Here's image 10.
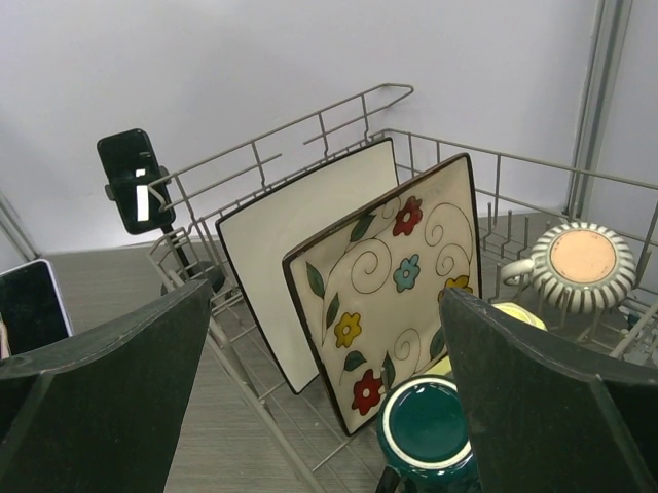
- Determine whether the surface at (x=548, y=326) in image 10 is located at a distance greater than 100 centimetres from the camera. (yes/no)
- No.
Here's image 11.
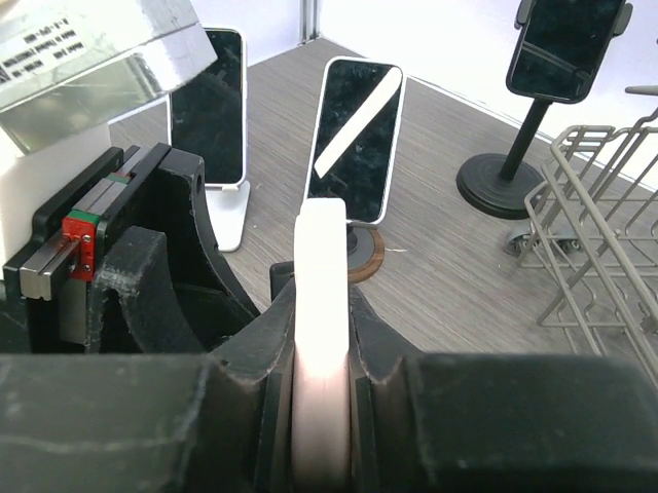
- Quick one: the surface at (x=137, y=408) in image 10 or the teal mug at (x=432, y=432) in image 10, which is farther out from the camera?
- Between the teal mug at (x=432, y=432) in image 10 and the surface at (x=137, y=408) in image 10, the greater distance from the camera belongs to the teal mug at (x=432, y=432) in image 10.
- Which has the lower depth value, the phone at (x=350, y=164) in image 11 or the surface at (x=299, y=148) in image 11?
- Comparing the phone at (x=350, y=164) in image 11 with the surface at (x=299, y=148) in image 11, the nearer to the camera is the phone at (x=350, y=164) in image 11.
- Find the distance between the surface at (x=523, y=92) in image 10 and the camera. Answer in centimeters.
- The distance from the camera to the surface at (x=523, y=92) in image 10 comes out to 64.5 centimetres.
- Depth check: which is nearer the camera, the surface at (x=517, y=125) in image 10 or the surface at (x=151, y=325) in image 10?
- Of the two, the surface at (x=517, y=125) in image 10 and the surface at (x=151, y=325) in image 10, the one nearest the camera is the surface at (x=151, y=325) in image 10.
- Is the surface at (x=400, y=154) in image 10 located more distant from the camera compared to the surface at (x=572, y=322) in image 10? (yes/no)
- Yes.
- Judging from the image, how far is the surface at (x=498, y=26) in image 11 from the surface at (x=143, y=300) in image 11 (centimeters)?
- Measured in 3D, the distance from the surface at (x=498, y=26) in image 11 to the surface at (x=143, y=300) in image 11 is 66.4 centimetres.
